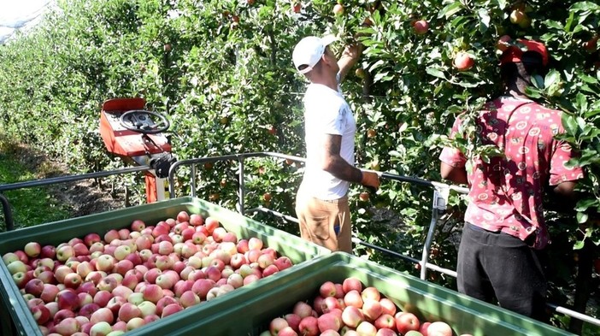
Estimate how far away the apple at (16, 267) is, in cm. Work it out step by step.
Opposite edges: (7, 267), (27, 267)
True span ≈ 8.5 cm
Apparent span = 27 - 7 = 20 px
Focal length ≈ 460 px
Distance from the camera = focal length · true span / apparent span = 460 · 8.5 / 20 = 195.5 cm
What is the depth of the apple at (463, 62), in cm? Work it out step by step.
Opposite edges: (453, 61), (474, 61)
True span ≈ 10.5 cm
Apparent span = 474 - 453 = 21 px
Distance from the camera = focal length · true span / apparent span = 460 · 10.5 / 21 = 230.0 cm
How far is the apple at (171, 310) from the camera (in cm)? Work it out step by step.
Opposite edges: (161, 316), (183, 307)
True span ≈ 8.4 cm
Apparent span = √((183 - 161)² + (316 - 307)²) = 24 px
Distance from the camera = focal length · true span / apparent span = 460 · 8.4 / 24 = 161.0 cm
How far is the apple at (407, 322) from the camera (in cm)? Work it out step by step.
Opposite edges: (395, 322), (420, 323)
True span ≈ 8.1 cm
Apparent span = √((420 - 395)² + (323 - 322)²) = 25 px
Distance from the camera = focal length · true span / apparent span = 460 · 8.1 / 25 = 149.0 cm
